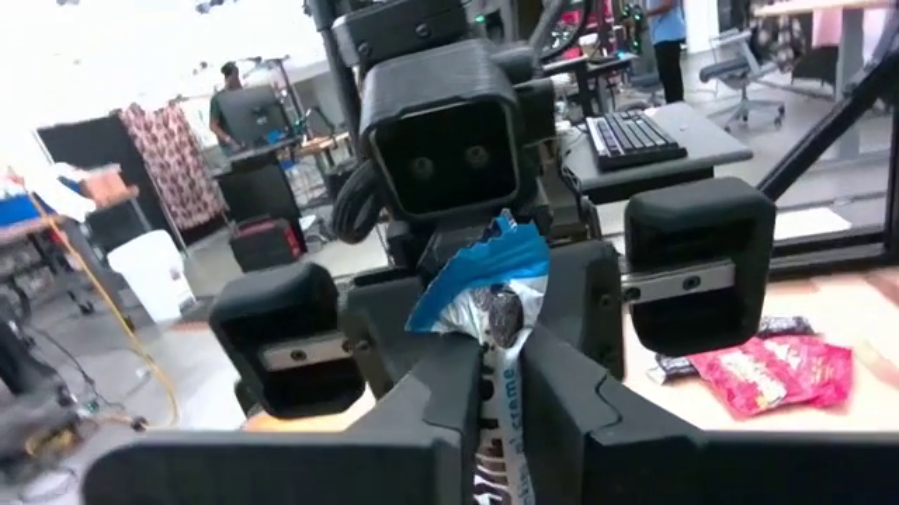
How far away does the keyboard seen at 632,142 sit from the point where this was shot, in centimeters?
92.1cm
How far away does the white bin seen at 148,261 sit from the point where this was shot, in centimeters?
348.8cm
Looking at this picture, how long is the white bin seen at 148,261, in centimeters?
69.9cm
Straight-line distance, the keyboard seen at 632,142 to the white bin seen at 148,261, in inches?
147.7in
